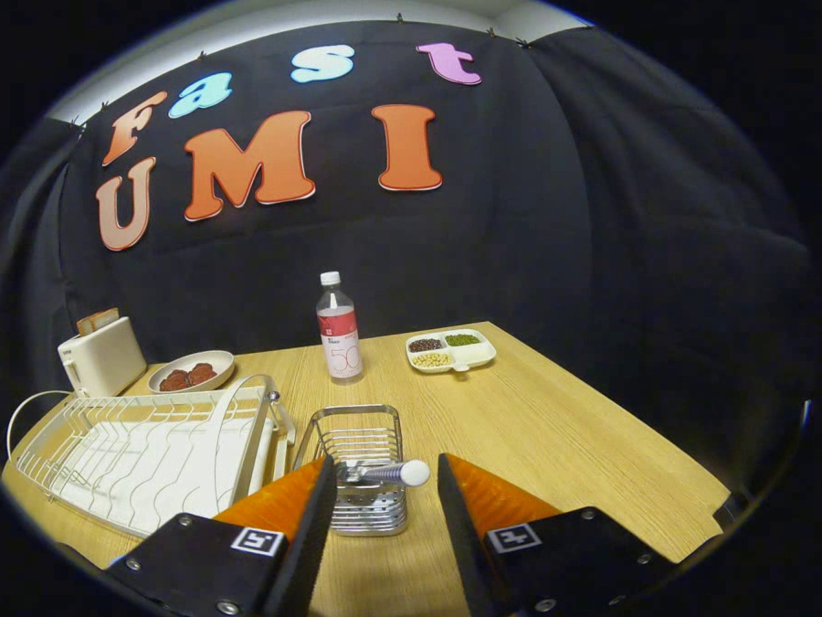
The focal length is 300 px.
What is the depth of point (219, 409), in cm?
18.1
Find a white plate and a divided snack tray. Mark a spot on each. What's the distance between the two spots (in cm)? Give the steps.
White plate: pixel (215, 357), depth ≈ 56.0 cm
Divided snack tray: pixel (470, 355), depth ≈ 45.8 cm
Difference in the image plane ≈ 49.3 cm
Depth difference = 56.0 - 45.8 = 10.2 cm
Distance = sqrt(difference in the image plane^2 + depth difference^2) = sqrt(49.3^2 + 10.2^2) = 50.3 cm
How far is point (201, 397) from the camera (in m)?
0.320
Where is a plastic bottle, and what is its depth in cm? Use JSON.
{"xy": [336, 307], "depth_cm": 40.9}
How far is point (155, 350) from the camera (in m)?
0.690
